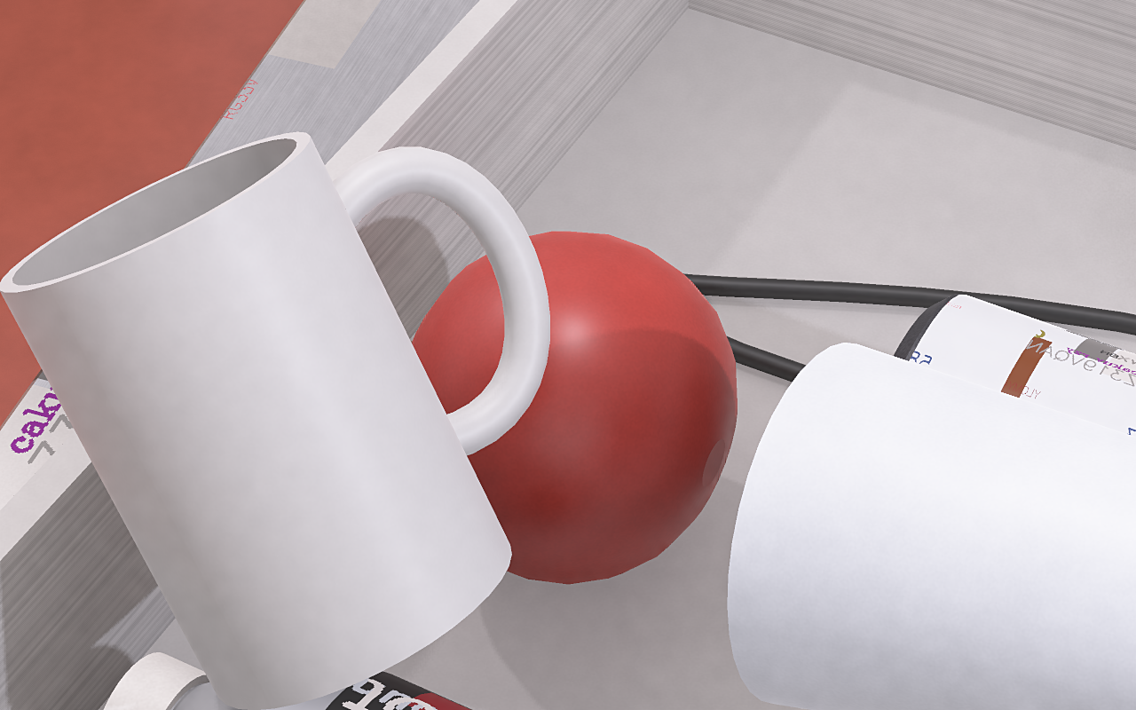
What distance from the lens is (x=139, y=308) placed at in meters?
0.477

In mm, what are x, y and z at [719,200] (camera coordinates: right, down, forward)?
(43, -44, 719)

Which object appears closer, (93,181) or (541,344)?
(541,344)

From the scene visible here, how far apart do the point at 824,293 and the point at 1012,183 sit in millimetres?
77

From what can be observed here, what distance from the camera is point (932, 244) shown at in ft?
2.312

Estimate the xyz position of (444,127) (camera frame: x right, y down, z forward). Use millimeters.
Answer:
(-32, -59, 654)

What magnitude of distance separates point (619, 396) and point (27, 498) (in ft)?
0.432

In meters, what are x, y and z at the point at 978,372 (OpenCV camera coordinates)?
(0.092, 0.004, 0.565)

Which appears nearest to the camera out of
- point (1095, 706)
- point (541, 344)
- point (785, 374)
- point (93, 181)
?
point (1095, 706)

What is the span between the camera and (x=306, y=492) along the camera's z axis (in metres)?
0.490

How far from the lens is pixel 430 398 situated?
0.516 m

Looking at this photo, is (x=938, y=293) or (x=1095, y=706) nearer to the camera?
(x=1095, y=706)

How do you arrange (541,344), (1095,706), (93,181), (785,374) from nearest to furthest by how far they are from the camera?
(1095,706) → (541,344) → (785,374) → (93,181)

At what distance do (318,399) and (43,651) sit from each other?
114 mm

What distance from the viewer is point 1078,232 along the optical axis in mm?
708

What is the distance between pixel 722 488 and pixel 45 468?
179mm

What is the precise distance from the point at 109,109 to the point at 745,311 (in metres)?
1.543

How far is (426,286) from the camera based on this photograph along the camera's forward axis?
0.678m

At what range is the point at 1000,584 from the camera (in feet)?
1.565

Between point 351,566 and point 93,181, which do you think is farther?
point 93,181

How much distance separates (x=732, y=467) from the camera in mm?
645

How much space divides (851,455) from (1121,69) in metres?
0.265

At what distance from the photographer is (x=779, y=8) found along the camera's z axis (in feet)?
2.510
